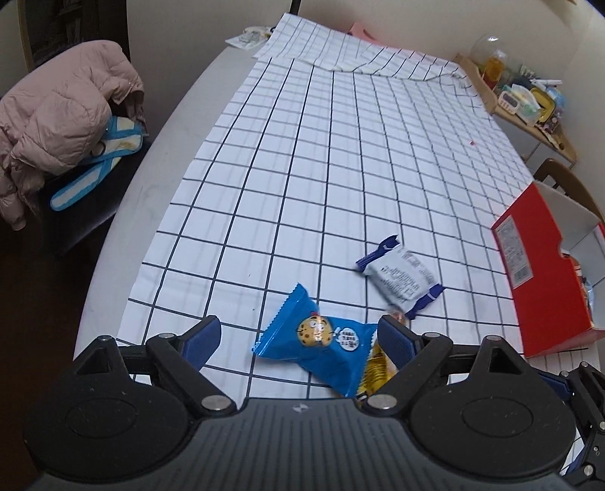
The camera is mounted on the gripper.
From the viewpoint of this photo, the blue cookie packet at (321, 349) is 20 cm away.
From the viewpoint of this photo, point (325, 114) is 43 cm away.
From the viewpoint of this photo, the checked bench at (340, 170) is 36 cm away.
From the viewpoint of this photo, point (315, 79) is 51 cm away.
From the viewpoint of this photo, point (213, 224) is 28 cm away.
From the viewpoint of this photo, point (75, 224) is 57 cm away.
